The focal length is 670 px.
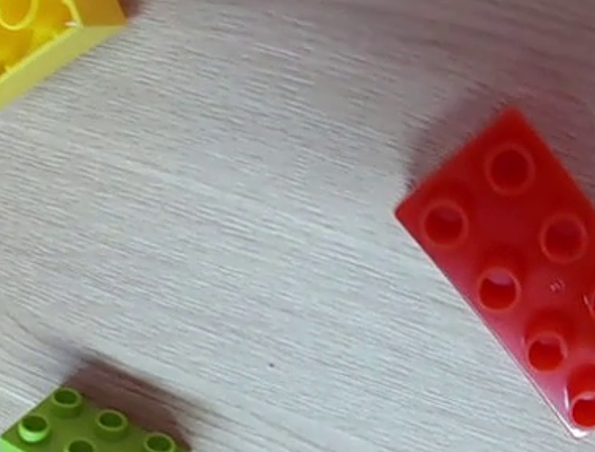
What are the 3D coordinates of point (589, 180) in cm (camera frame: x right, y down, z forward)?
(6.2, -1.1, 13.1)

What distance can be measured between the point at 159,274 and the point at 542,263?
0.314ft

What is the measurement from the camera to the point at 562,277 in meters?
0.12

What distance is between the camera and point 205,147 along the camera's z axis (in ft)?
0.51

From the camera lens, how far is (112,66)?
0.16 metres

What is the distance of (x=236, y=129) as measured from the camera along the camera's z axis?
0.15 meters

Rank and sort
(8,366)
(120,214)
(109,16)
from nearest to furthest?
(109,16), (120,214), (8,366)

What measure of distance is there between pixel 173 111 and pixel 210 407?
0.08 m

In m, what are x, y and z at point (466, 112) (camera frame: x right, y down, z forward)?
(0.036, -0.024, 0.135)

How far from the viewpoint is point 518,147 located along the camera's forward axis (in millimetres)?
113

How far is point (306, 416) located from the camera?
16.7cm

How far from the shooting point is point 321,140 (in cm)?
14.7

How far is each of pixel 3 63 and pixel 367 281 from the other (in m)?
0.10

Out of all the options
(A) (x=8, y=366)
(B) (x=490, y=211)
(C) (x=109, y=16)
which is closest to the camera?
(B) (x=490, y=211)

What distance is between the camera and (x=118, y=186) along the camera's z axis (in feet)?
0.54

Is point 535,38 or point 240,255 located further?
point 240,255

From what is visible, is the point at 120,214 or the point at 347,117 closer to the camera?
the point at 347,117

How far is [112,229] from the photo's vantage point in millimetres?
170

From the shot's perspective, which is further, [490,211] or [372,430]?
[372,430]

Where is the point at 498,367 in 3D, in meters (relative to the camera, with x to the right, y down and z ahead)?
(0.047, 0.032, 0.148)

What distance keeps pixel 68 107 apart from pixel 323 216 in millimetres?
73

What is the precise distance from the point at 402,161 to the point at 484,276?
0.03 metres

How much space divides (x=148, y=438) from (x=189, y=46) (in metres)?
0.10
